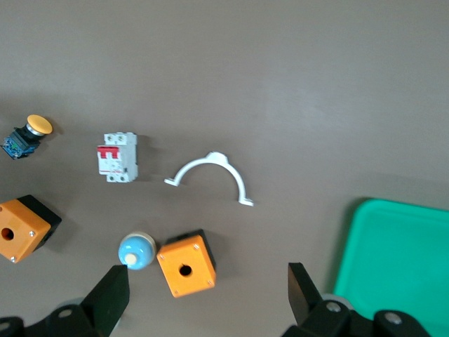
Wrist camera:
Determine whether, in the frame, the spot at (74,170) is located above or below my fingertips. above
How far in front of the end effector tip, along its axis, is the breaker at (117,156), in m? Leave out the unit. 0.251
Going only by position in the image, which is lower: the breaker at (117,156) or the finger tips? the finger tips
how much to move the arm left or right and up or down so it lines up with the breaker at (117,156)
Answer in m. 0.149 to the left, then 0.051 up
